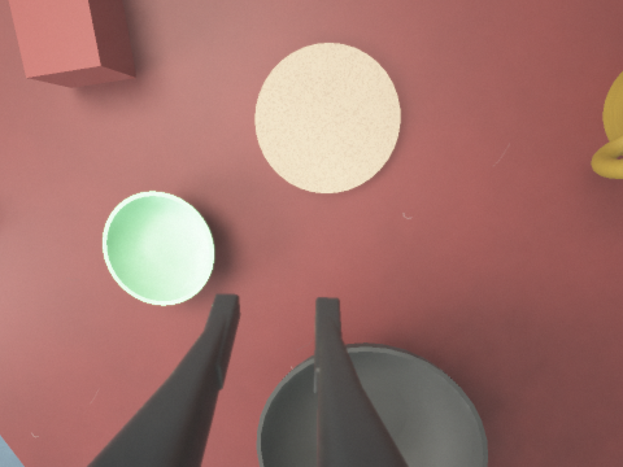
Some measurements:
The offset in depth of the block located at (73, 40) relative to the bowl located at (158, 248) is -60 mm.
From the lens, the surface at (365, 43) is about 272 mm away.
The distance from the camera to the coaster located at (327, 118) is 279 mm.
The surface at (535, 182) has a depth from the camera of 276 mm.
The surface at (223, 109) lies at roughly 290 mm from the camera.
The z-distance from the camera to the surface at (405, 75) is 273 mm.
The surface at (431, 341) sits 305 mm from the camera.
